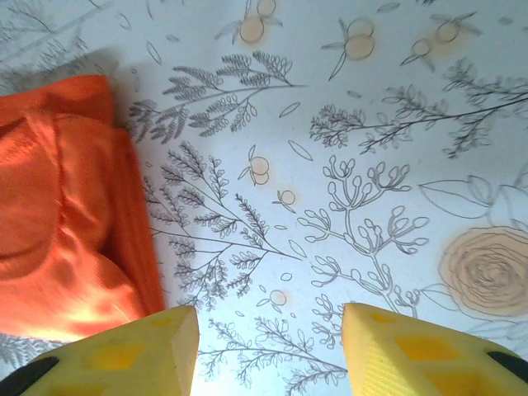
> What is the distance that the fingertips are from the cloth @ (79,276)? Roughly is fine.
approx 13 centimeters
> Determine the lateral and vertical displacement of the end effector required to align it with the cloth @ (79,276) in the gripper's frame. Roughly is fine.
left: 10 centimeters, then down: 4 centimeters
